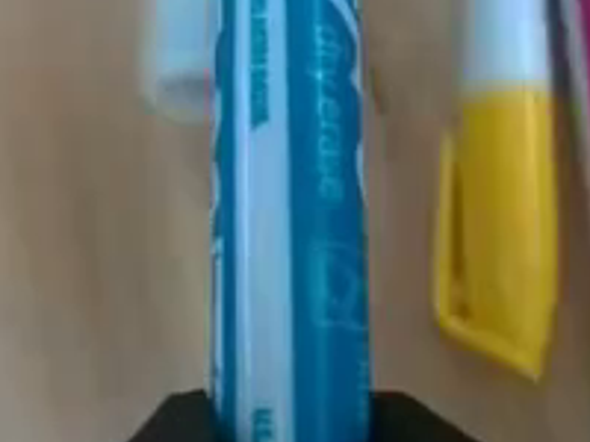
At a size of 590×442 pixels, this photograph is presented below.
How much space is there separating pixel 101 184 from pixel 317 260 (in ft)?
0.167

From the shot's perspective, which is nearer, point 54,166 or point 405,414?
point 405,414

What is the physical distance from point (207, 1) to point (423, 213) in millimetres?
42

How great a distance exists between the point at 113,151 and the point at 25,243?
0.019 metres

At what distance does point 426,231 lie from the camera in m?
0.136

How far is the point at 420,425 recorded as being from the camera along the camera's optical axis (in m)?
0.096

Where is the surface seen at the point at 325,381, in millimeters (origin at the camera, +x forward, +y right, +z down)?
(97, 3, 16)

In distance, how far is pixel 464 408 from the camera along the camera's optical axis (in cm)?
12.8

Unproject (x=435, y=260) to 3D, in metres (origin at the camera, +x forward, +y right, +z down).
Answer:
(0.134, 0.019, 0.006)

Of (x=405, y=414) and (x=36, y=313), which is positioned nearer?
(x=405, y=414)

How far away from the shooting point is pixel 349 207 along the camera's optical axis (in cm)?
10.4

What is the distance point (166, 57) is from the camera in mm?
129

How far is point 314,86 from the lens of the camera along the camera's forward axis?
4.18 inches

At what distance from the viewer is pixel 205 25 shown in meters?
0.128

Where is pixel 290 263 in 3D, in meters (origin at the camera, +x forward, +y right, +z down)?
(0.100, -0.001, 0.005)

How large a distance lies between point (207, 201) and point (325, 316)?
44 millimetres

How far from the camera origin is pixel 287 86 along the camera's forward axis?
0.346ft

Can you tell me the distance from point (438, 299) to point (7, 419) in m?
0.061

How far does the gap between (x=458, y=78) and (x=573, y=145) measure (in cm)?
1.9

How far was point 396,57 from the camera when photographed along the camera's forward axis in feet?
0.474
